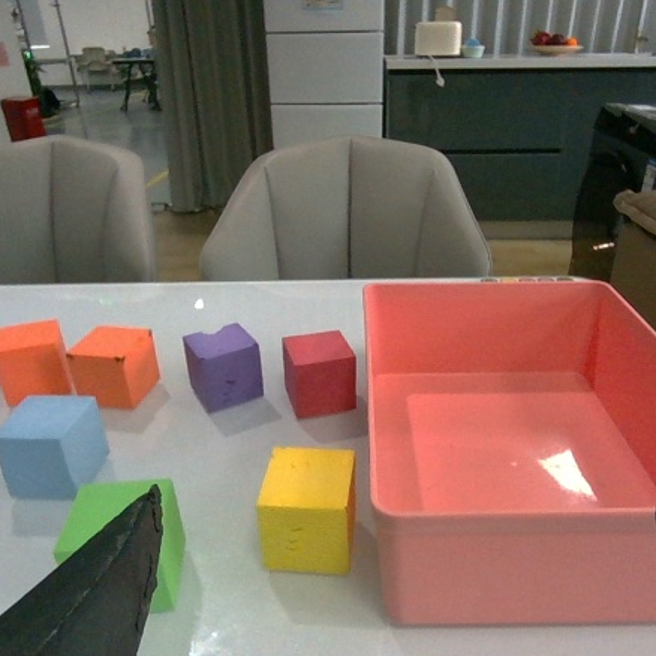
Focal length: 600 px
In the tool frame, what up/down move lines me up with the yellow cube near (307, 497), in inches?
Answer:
Move the gripper 7.9 in down.
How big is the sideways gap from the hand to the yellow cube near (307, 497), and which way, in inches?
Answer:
1.1 in to the left, roughly.
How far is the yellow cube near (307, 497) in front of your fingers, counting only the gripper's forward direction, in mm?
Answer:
Roughly 220 mm ahead of the tips.
